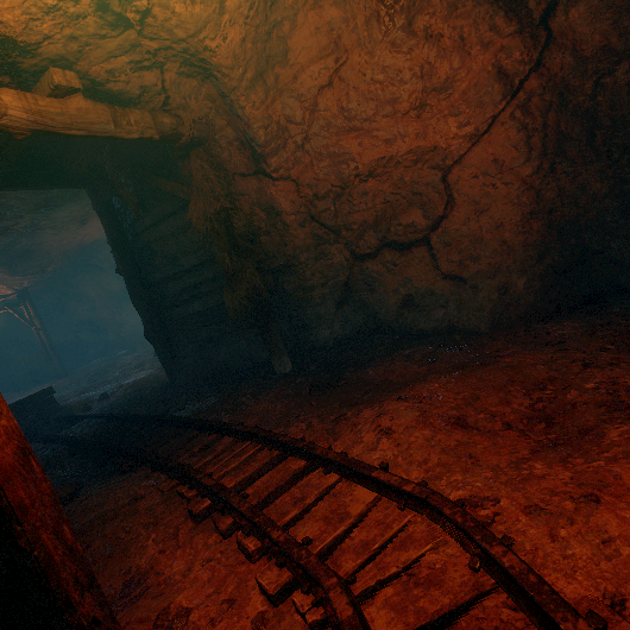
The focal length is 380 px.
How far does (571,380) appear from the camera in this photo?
3.00m

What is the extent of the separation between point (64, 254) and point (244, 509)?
1555cm

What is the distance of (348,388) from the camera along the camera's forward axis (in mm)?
4766

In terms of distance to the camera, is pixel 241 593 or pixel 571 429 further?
pixel 571 429

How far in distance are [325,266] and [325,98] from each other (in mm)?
2346

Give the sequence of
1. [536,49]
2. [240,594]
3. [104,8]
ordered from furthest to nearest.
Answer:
[536,49], [104,8], [240,594]

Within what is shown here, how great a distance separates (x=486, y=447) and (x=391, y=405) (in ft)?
3.10

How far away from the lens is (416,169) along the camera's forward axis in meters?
4.91

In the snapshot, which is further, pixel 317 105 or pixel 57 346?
pixel 57 346

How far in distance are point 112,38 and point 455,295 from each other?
4965 millimetres

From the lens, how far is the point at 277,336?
6204 millimetres

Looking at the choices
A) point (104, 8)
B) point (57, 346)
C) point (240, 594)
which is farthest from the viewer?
point (57, 346)

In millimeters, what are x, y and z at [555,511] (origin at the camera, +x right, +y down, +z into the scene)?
(1110, 915, 1823)

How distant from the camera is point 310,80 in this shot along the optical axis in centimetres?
504

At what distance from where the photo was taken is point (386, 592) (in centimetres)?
184

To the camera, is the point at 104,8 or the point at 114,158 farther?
the point at 114,158

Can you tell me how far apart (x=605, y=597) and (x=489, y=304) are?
141 inches

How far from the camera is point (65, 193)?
8880 mm

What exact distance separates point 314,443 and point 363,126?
395 centimetres

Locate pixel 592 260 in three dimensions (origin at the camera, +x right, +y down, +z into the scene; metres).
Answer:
(3.13, -0.61, 4.54)

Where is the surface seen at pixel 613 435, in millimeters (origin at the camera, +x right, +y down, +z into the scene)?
(1680, 685, 2252)

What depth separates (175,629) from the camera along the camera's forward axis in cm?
196

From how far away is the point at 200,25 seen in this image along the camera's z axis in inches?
163
